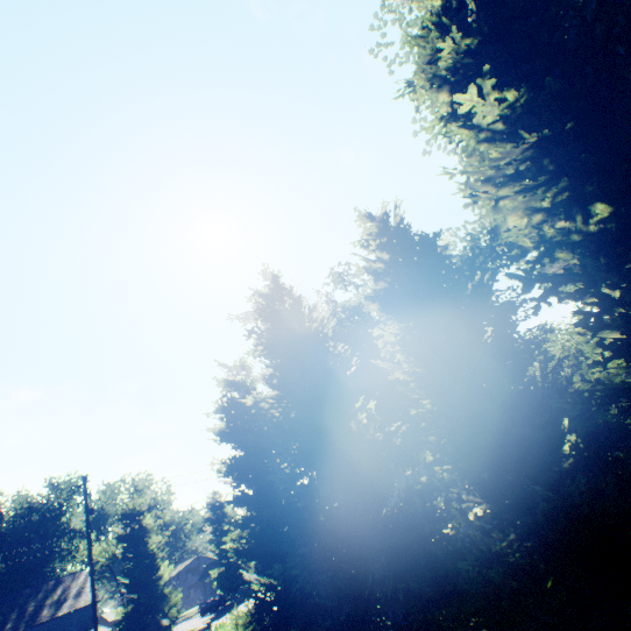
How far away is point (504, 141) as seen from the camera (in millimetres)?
8937

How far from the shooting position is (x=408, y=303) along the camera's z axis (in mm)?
9705

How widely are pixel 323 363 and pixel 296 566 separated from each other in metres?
6.22

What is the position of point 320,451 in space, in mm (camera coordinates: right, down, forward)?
(179, 4356, 11741)

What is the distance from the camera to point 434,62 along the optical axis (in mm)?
10400

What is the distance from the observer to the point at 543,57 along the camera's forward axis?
7.71m

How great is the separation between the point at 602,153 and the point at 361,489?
35.6 feet

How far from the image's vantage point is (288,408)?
41.8 feet

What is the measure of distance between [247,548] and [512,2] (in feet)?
57.0

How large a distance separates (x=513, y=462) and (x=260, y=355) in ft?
30.3

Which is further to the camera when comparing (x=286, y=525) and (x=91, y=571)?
(x=91, y=571)

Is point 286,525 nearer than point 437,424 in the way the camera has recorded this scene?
No

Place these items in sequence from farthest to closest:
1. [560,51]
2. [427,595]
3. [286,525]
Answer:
[286,525]
[427,595]
[560,51]

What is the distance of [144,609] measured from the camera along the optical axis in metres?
39.3

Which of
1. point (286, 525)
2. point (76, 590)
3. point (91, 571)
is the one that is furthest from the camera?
point (76, 590)

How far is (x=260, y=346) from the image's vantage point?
46.8 ft

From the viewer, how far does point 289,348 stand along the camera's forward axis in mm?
13929

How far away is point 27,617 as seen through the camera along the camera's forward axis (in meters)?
41.9

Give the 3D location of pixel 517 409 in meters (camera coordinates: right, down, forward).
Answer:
(4.84, 2.26, 8.65)

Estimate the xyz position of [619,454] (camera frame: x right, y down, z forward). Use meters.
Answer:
(7.49, 3.43, 8.73)

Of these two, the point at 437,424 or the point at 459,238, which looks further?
the point at 459,238

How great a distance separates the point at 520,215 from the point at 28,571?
67506 millimetres

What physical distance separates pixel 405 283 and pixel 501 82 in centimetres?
526
